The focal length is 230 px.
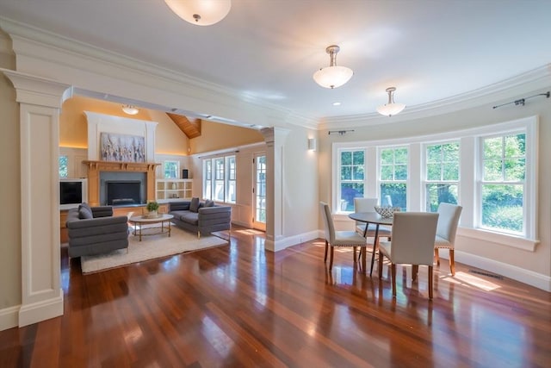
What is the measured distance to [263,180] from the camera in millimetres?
6121

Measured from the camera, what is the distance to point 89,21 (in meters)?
1.96

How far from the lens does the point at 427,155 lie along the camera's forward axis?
416cm

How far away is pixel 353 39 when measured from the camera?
2174 mm

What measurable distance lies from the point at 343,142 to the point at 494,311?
347cm

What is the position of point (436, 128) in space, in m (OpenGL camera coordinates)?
(2.73, 0.93, -3.97)

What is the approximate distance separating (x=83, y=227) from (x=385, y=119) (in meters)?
5.48

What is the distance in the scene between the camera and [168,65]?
2672mm

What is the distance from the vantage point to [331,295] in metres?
2.70

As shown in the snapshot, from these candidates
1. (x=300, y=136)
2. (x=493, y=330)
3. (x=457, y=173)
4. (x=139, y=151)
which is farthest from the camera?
(x=139, y=151)

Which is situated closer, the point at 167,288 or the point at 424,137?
the point at 167,288

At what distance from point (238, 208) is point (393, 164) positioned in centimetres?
422

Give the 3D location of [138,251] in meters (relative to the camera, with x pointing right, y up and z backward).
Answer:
(-2.44, -1.20, -4.18)

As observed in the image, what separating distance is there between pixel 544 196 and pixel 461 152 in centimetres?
111

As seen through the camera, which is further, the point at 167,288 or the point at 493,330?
the point at 167,288

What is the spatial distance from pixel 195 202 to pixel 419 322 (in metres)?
5.39

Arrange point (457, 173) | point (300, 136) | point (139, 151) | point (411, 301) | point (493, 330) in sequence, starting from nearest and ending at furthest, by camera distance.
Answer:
point (493, 330), point (411, 301), point (457, 173), point (300, 136), point (139, 151)

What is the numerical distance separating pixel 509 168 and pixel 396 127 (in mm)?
1750

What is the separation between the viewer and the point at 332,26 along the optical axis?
6.54 feet

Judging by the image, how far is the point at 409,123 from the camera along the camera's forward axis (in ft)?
14.1

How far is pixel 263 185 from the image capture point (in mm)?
6117

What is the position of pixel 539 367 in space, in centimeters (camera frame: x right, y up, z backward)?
(185, -128, -165)
